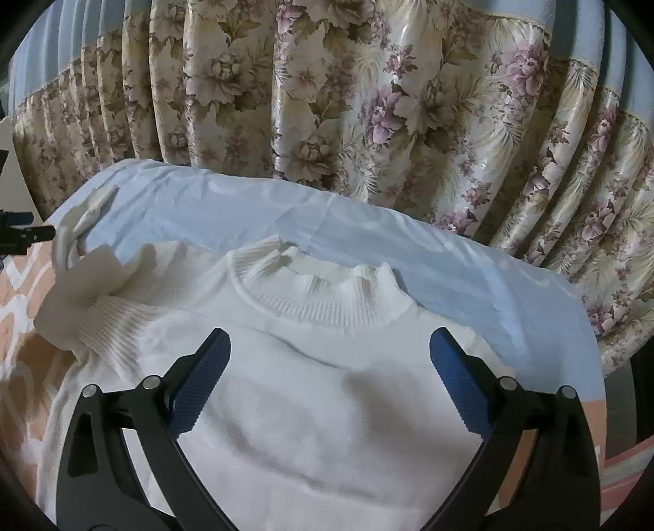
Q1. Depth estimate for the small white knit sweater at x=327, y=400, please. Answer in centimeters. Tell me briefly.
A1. The small white knit sweater at x=327, y=400 lies at roughly 16.9cm from the camera.

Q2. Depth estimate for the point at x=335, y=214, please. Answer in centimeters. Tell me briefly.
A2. The point at x=335, y=214 lies at roughly 33.0cm from the camera.

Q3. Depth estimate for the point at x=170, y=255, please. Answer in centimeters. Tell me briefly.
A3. The point at x=170, y=255 lies at roughly 23.4cm from the camera.

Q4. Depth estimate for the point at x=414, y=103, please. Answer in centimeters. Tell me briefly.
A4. The point at x=414, y=103 lies at roughly 34.4cm from the camera.

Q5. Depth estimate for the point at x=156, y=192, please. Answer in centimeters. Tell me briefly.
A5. The point at x=156, y=192 lies at roughly 32.3cm from the camera.

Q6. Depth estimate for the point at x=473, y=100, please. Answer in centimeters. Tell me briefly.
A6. The point at x=473, y=100 lies at roughly 35.0cm from the camera.

